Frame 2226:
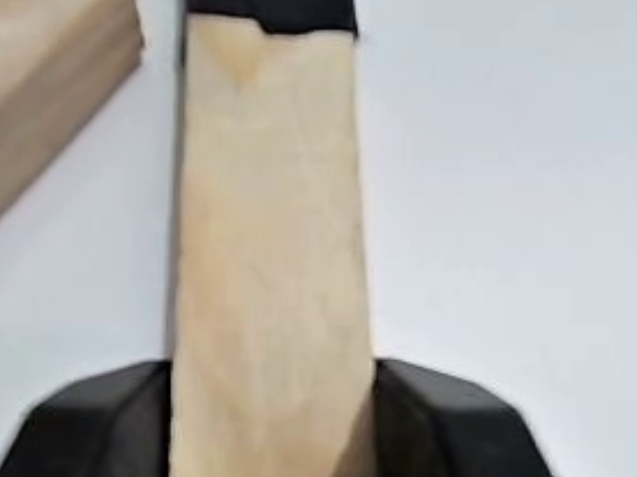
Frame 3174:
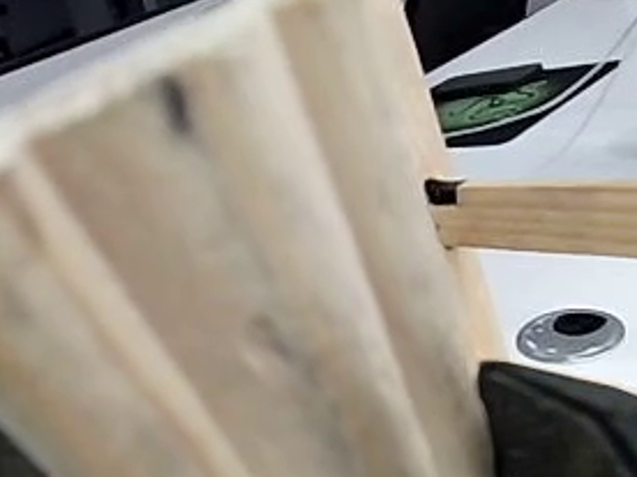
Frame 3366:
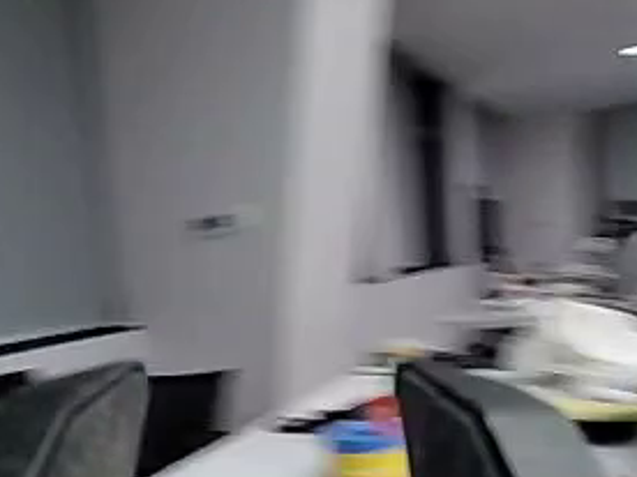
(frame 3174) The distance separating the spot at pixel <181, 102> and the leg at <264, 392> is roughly 0.029 m.
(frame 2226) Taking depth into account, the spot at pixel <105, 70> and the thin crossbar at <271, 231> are 0.036 m apart.
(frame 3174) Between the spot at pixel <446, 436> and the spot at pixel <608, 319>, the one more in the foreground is the spot at pixel <446, 436>.
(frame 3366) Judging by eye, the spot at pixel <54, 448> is 0.066 m from the camera.
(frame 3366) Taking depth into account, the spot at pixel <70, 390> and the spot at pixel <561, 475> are 0.052 m apart.
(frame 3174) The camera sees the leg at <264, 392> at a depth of 0.071 m.
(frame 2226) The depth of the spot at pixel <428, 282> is 0.108 m.
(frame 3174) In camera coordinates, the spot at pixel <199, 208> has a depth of 0.066 m.
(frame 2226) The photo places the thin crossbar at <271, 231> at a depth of 0.102 m.
